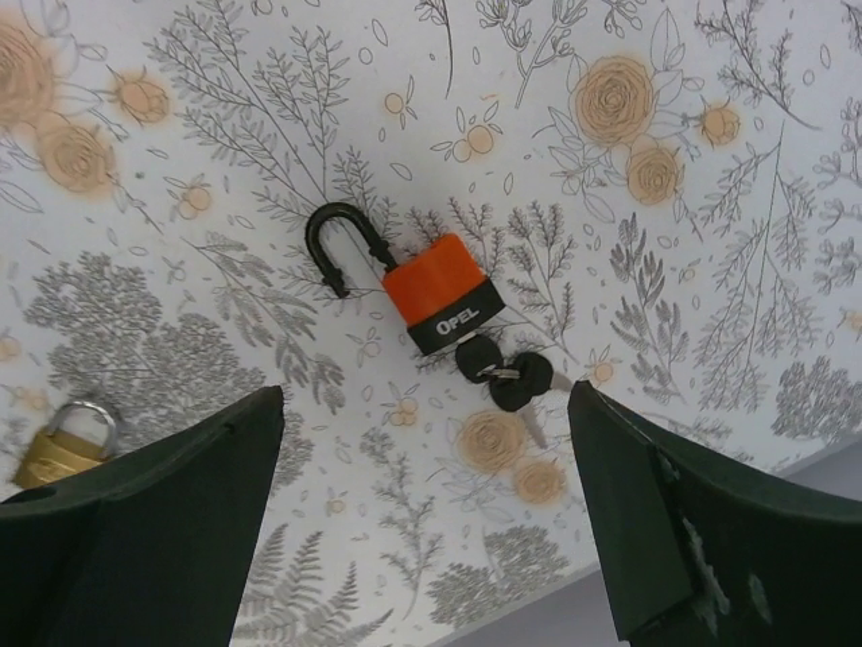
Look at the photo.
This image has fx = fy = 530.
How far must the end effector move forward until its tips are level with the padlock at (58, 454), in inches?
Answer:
approx. 1.4 inches
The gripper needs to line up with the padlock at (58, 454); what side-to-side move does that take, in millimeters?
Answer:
left 181 millimeters
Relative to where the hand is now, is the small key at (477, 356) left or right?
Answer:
right
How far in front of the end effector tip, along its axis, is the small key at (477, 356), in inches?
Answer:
approx. 2.9 inches
